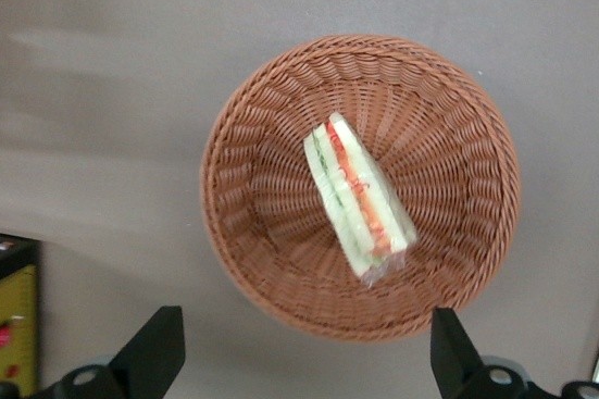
**Question:** left shift needed to align gripper with the sandwich?
**Answer:** No.

**Question:** In the left-right direction, how far is the basket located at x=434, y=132 from the fingers? A rough figure will do. Spell it out.
**Answer:** Right: four inches.

**Question:** How far does the TCP still need to travel forward to reach the level of the sandwich? A rough figure will do. Spell it out.
**Answer:** Seven inches.

**Question:** Measured only along the gripper's pointing direction, how far away from the fingertips is the basket? A rough figure will do. Spell it out.
**Answer:** Ten inches.

